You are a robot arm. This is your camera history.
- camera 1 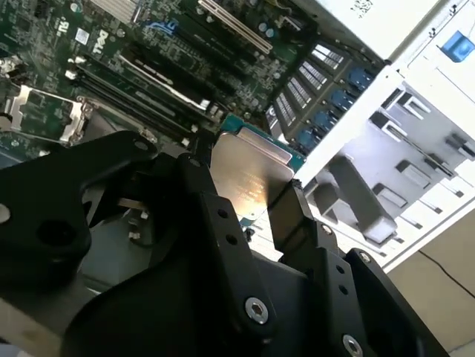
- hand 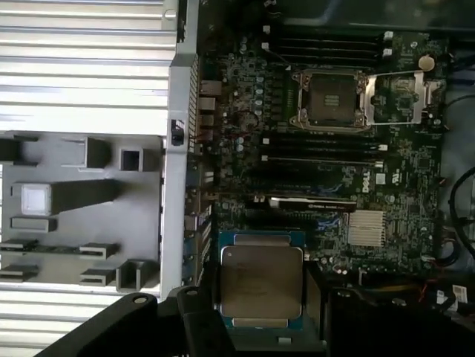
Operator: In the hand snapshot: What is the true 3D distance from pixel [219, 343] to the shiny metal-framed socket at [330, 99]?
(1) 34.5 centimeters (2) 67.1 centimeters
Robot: 1
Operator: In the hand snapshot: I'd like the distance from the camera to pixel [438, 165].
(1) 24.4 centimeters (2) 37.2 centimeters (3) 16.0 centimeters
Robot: 2
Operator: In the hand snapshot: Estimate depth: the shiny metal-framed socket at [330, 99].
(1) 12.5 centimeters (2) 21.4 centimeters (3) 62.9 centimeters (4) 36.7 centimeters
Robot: 4
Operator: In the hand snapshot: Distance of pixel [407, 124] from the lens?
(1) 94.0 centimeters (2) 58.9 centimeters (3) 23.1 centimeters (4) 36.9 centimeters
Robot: 4
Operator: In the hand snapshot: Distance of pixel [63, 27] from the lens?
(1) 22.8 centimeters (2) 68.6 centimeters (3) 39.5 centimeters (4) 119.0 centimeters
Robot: 3
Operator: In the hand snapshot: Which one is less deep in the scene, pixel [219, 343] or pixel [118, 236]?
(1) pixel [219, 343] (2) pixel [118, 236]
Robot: 1
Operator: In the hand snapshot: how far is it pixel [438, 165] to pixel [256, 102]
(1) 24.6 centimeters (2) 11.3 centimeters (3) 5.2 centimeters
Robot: 1
